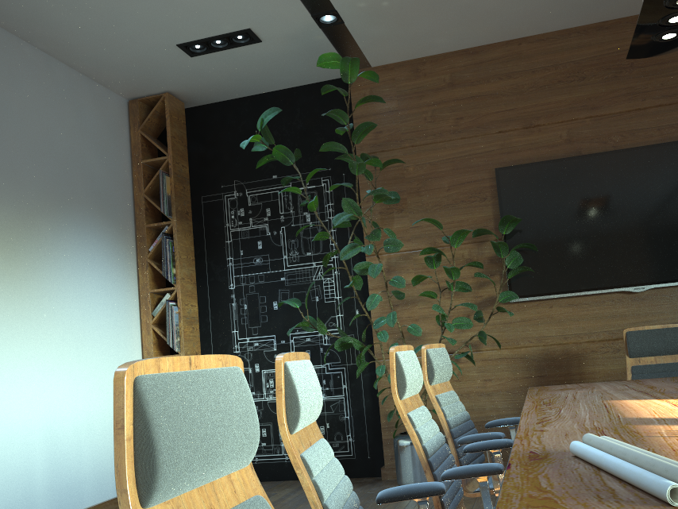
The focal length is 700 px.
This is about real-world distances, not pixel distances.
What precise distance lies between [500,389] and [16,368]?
3777mm

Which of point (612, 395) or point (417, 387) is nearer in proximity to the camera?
point (417, 387)

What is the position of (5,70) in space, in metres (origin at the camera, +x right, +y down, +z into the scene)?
(-2.45, -1.35, 5.25)

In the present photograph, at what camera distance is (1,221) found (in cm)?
499

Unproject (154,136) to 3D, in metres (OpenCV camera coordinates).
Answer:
(-1.81, -1.15, 6.96)

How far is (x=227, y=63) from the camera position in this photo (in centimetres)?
622

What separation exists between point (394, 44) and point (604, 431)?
4.62m

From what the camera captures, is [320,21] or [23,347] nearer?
[23,347]

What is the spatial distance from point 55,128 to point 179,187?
1.27 metres

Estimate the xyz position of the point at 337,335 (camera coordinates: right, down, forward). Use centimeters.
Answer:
(-1, 75, 645)

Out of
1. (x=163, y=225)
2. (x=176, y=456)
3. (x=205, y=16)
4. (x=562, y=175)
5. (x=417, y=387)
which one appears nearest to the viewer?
(x=176, y=456)

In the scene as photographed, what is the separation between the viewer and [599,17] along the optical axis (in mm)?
5948

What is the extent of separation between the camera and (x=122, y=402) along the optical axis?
964mm

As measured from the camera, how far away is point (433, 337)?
6.11 m

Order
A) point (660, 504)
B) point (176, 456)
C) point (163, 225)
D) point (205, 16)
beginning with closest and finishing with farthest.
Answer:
point (176, 456), point (660, 504), point (205, 16), point (163, 225)

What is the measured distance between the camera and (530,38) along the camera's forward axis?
6.18m

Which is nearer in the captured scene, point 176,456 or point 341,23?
point 176,456

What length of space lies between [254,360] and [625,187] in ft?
11.9

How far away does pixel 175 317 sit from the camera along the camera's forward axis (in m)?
6.34

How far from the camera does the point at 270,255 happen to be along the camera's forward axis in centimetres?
673

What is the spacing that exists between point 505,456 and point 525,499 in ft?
15.7

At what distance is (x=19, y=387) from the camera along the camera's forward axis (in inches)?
194

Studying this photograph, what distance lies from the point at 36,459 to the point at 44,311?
42.5 inches
